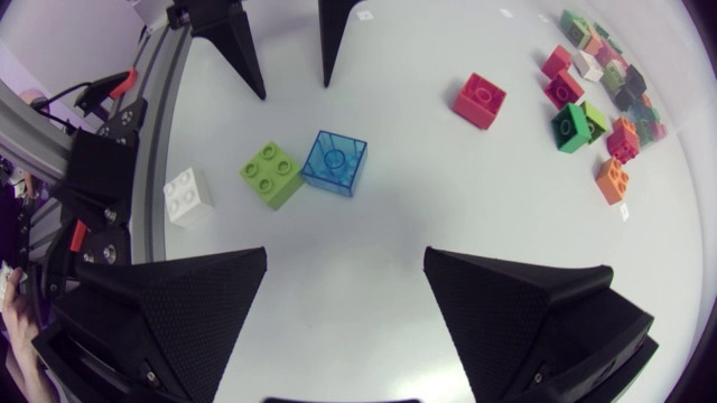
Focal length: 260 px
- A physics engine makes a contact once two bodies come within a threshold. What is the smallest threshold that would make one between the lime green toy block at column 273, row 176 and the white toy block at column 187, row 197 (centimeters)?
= 3
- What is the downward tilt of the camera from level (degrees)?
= 74
